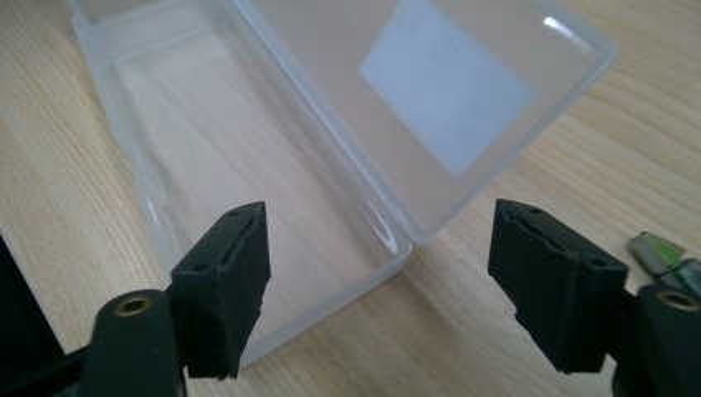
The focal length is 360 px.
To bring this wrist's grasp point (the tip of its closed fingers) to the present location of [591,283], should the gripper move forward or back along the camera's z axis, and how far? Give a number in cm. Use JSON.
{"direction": "back", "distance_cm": 4.9}

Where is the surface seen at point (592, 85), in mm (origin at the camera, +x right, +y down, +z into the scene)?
(116, -54, 170)

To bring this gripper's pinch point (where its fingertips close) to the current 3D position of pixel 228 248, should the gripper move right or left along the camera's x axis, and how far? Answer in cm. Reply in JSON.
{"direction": "left", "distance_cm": 3.2}

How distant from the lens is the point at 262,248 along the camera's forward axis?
0.086 meters

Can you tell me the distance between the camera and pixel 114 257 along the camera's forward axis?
0.134 meters

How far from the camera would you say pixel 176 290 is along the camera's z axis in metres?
0.063

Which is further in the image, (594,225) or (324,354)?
(594,225)

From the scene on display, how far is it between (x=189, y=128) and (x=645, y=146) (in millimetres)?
204

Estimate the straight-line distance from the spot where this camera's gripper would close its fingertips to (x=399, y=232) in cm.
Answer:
2.8

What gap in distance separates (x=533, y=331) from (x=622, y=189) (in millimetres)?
106

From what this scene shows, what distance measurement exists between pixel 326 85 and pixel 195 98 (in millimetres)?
63

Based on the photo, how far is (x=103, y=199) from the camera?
0.479 feet

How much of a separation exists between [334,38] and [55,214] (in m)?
0.151

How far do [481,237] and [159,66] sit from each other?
6.88 inches

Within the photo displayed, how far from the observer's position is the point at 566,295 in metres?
0.067

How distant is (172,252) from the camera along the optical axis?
134 mm

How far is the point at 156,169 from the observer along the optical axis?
152 millimetres

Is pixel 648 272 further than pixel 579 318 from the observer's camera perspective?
Yes

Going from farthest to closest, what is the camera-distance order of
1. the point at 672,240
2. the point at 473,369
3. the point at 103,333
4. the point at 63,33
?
1. the point at 63,33
2. the point at 672,240
3. the point at 473,369
4. the point at 103,333

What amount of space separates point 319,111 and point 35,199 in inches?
4.87

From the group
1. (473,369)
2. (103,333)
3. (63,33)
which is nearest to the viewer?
(103,333)

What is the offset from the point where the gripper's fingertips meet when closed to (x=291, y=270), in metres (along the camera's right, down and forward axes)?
(-0.030, 0.020, 0.018)

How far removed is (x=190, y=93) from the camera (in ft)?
0.568

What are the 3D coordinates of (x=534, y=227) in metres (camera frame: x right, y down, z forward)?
(0.040, 0.006, 0.077)

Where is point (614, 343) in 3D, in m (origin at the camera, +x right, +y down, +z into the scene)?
(0.048, 0.027, 0.065)

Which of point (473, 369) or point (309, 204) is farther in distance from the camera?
point (309, 204)

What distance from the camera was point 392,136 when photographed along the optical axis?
160 millimetres
